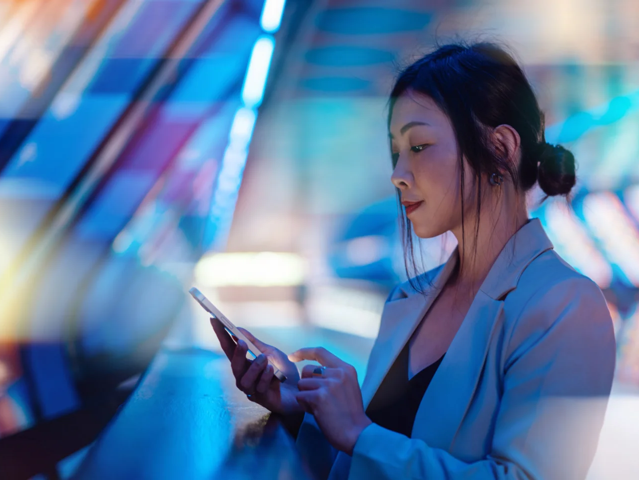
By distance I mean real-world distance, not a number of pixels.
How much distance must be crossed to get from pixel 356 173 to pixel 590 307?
51.0ft

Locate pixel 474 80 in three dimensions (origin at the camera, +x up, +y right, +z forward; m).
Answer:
(0.29, 0.29, 1.04)

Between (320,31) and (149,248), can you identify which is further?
(149,248)

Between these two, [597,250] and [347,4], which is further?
[597,250]

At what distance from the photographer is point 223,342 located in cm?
106

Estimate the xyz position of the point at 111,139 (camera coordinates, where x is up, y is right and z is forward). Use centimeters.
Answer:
(67, -138, 377)

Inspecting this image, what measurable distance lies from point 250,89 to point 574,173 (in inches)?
224

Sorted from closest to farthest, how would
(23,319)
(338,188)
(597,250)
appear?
(23,319), (597,250), (338,188)

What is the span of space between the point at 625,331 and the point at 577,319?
898 cm

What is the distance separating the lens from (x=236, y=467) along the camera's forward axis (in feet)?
2.76

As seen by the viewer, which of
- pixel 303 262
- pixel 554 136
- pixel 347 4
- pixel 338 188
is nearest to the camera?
pixel 347 4

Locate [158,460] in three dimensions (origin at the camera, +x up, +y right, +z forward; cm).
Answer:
(-34, -25, 88)

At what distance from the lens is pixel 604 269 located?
598 inches

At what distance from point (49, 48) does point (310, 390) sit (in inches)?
94.8

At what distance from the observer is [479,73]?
1043mm

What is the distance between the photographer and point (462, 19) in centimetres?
555

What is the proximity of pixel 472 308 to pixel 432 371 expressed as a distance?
15 centimetres

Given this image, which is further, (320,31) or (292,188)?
(292,188)

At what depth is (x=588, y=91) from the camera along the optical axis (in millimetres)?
9432

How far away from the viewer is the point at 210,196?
1274 cm

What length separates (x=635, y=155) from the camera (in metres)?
12.4

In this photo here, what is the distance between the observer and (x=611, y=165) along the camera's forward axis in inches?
510

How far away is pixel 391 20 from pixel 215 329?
5.55 m
